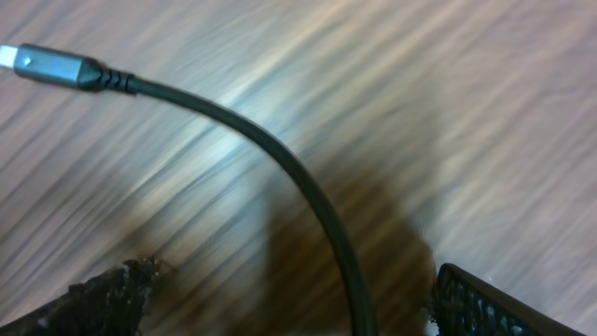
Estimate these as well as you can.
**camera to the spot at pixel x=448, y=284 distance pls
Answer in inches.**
3.4 in

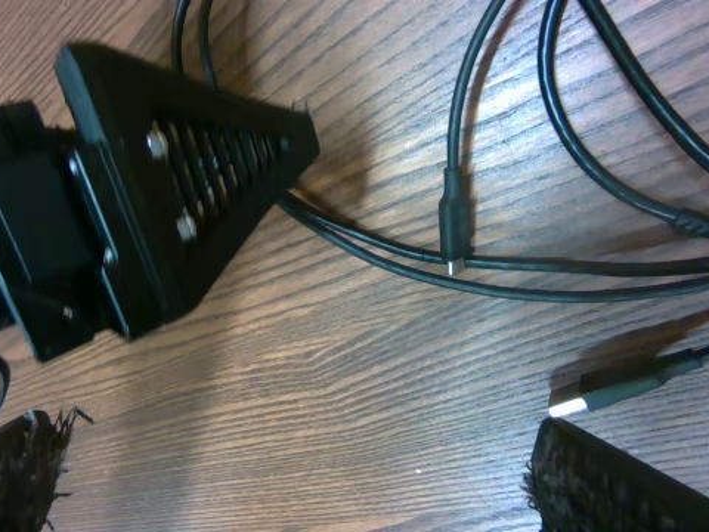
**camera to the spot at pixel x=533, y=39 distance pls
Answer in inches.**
6.8 in

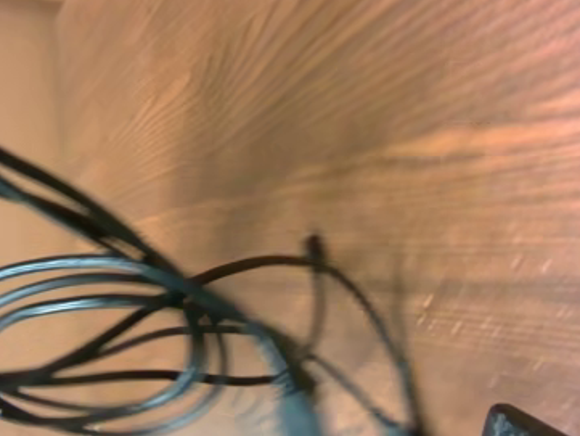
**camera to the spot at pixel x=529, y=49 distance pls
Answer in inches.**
9.2 in

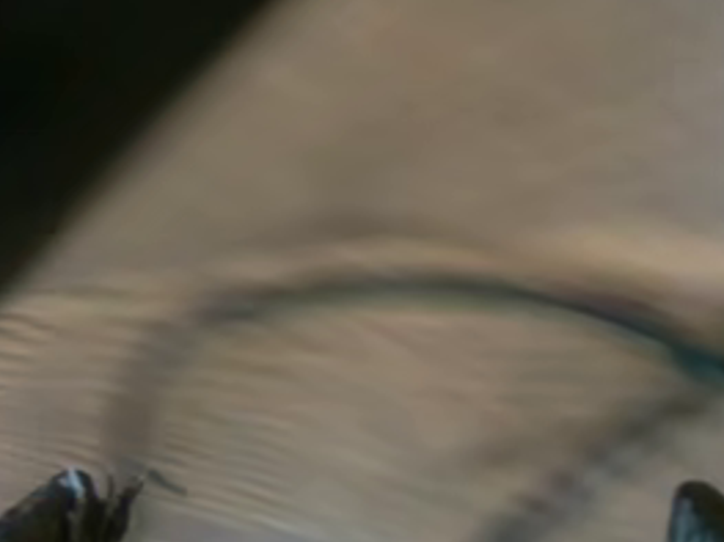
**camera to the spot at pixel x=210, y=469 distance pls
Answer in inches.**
10.6 in

